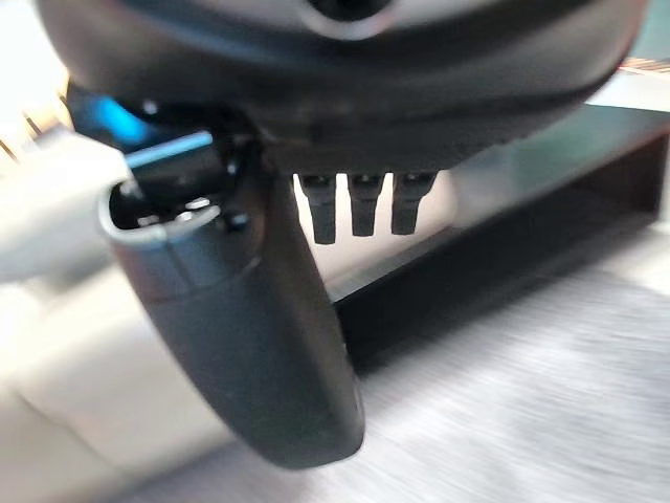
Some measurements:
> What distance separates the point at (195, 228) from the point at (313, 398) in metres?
0.050 m.
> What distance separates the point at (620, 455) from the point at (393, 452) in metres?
0.264 m.
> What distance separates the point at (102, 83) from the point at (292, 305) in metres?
0.050 m.
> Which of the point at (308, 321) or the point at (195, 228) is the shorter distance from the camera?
The point at (195, 228).
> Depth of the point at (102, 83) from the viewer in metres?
0.050 m.
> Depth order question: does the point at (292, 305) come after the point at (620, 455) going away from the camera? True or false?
False.
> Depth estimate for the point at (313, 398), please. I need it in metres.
0.078 m.
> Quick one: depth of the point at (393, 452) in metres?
0.453 m.
